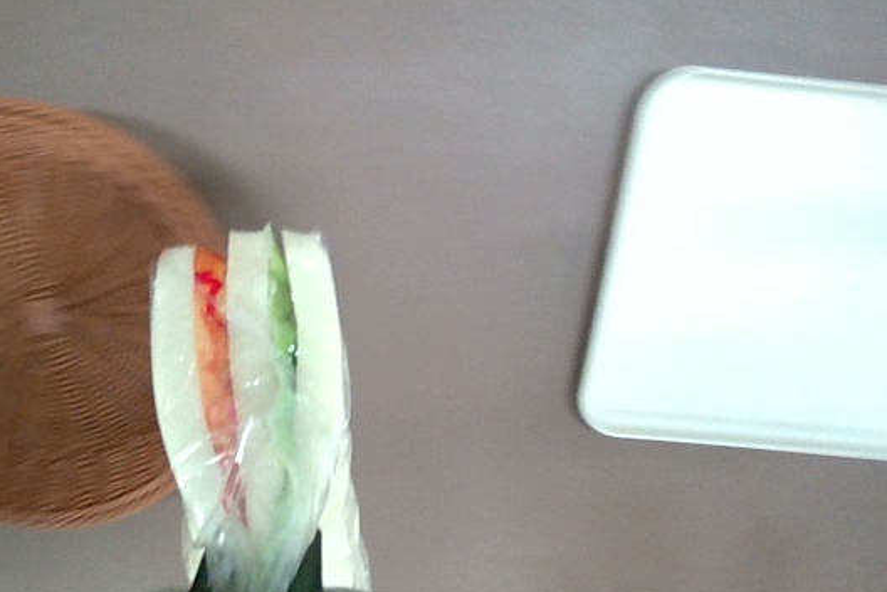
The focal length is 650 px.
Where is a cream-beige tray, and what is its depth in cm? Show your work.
Position in the image: (753, 259)
Edges: (729, 445), (761, 75)
Size in the image = √((761 - 729)² + (445 - 75)²) = 371 px
Actual size ≈ 27.1 cm
Depth = focal length · actual size / size in the image = 650 · 27.1 / 371 = 47.5 cm
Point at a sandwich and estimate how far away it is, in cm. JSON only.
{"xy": [252, 394], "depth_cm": 15.0}
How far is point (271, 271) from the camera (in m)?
0.171
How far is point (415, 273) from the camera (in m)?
0.463
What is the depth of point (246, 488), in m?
0.140
